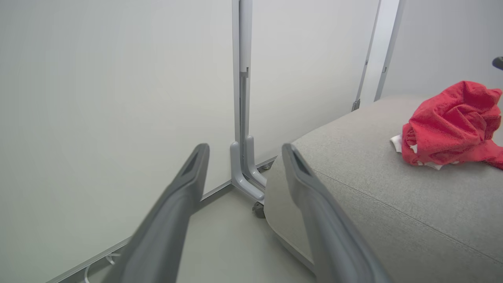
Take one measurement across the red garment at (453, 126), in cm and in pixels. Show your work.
True size ≈ 14.5 cm
Opposite edges: (452, 163), (455, 84)
Size in the image = √((455 - 452)² + (163 - 84)²) = 79 px
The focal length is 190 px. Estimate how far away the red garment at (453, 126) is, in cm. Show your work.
Distance = focal length · true size / size in the image = 190 · 14.5 / 79 = 34.9 cm
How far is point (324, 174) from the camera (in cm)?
39.8
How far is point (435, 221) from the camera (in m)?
0.274
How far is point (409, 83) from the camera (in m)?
1.219
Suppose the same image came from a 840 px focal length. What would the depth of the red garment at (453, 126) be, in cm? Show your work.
Distance = focal length · true size / size in the image = 840 · 14.5 / 79 = 154.2 cm
